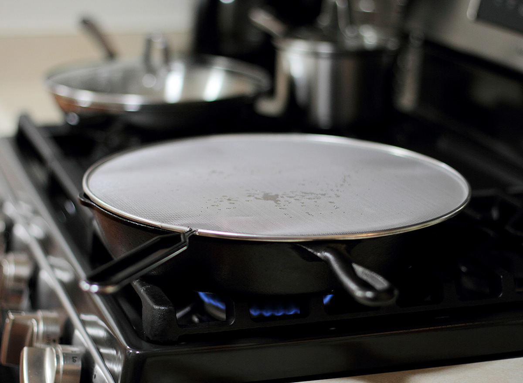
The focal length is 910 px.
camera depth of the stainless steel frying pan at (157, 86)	50.7 inches
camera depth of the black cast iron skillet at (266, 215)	27.5 inches
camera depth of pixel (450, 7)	45.2 inches
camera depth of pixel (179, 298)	30.5 inches
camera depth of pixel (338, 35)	47.3 inches
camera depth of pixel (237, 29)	59.6 inches
